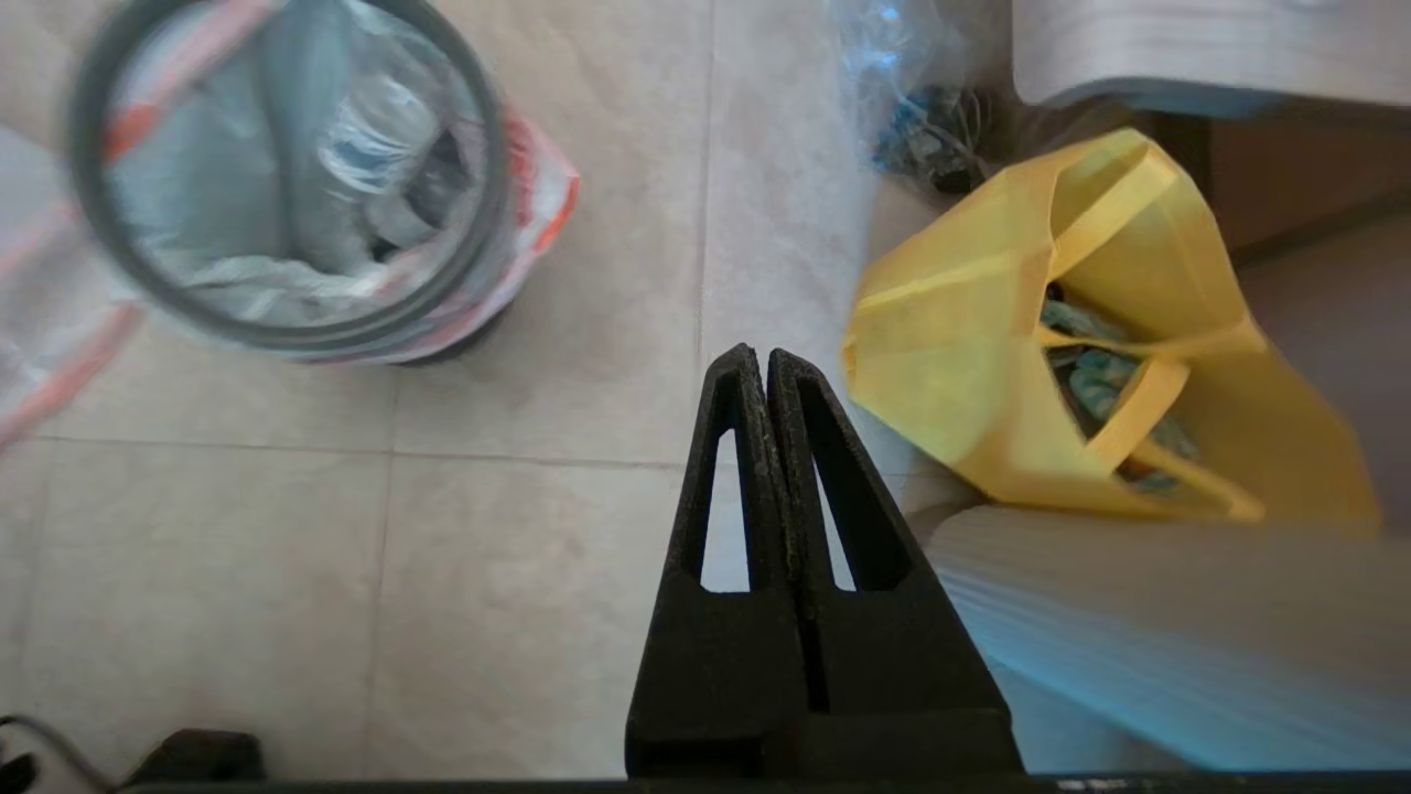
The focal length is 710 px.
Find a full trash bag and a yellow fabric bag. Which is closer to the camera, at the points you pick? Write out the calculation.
Full trash bag: pixel (221, 186), depth: about 47.9 cm
Yellow fabric bag: pixel (992, 365), depth: about 58.1 cm
Comparison: 47.9 < 58.1
Answer: full trash bag
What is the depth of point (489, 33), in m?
0.753
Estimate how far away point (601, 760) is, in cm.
69.6
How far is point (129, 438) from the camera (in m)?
0.668
